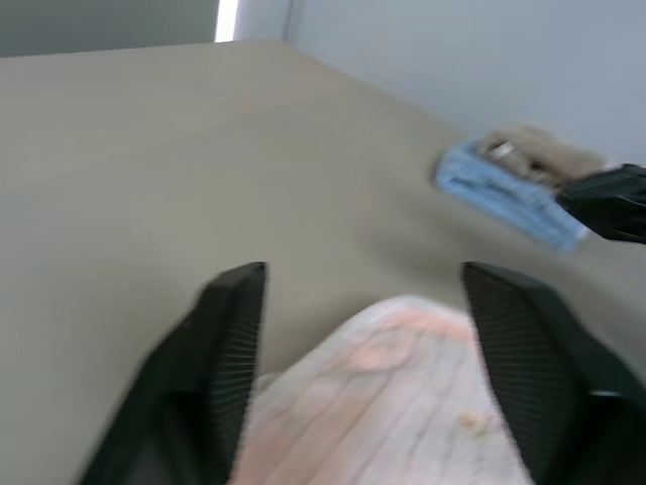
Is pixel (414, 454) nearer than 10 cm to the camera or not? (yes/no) No.
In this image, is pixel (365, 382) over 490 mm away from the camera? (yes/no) No.
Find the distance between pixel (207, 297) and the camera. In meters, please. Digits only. 0.077
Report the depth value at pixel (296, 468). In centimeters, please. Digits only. 16.6
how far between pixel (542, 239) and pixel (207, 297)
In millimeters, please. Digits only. 419
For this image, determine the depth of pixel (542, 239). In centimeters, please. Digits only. 41.2
